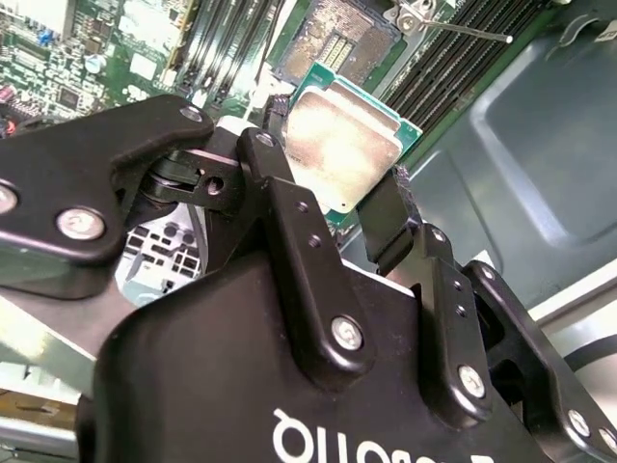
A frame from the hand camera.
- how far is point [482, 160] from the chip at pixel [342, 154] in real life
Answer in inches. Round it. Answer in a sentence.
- I'd say 4 inches.
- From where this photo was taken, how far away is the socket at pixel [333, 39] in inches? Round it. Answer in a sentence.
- I'd estimate 8 inches.
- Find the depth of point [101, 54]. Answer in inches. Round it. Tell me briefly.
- Approximately 9 inches.
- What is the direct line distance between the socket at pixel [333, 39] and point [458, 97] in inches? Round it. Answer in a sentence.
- I'd say 3 inches.
